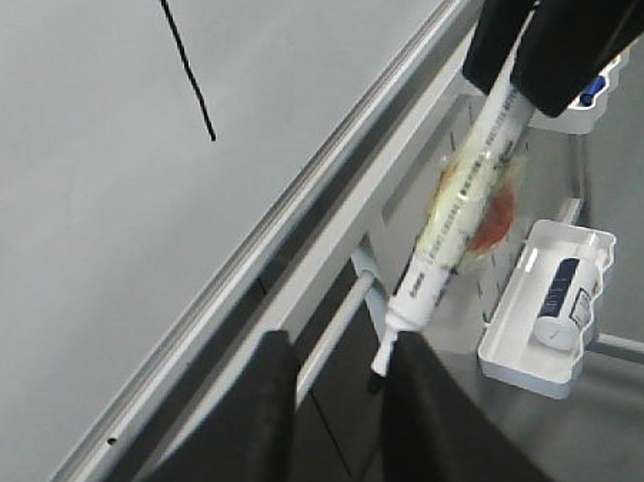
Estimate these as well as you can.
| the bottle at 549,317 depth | 64.4 cm |
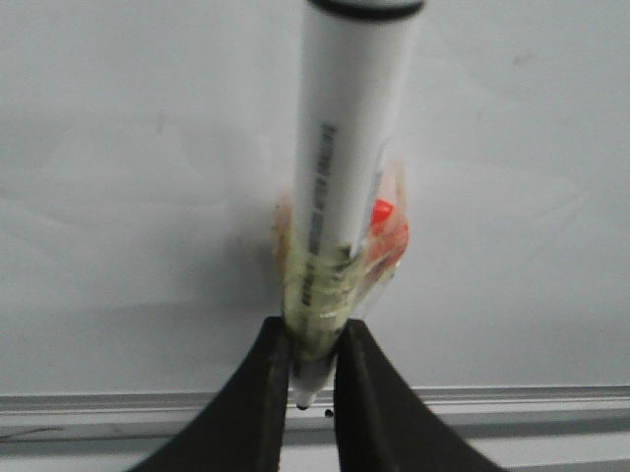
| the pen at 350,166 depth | 9.4 cm |
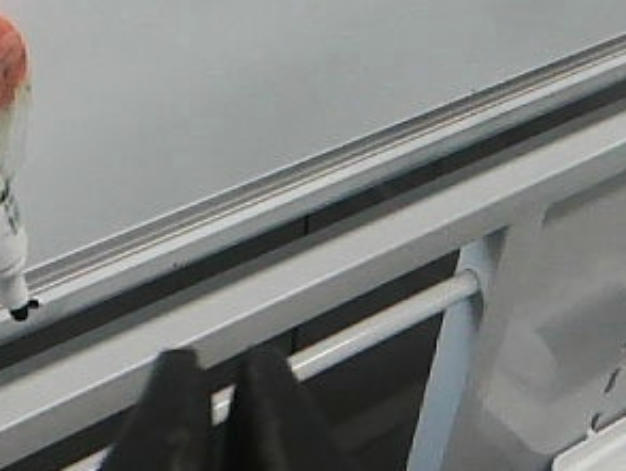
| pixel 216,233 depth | 28.4 cm |
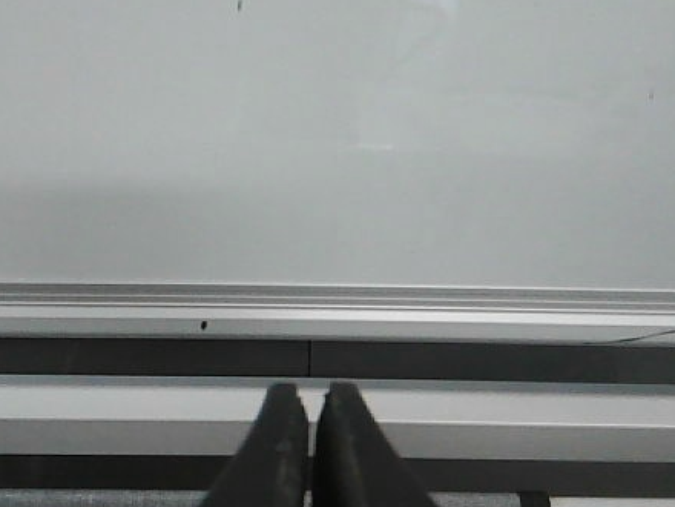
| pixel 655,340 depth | 23.2 cm |
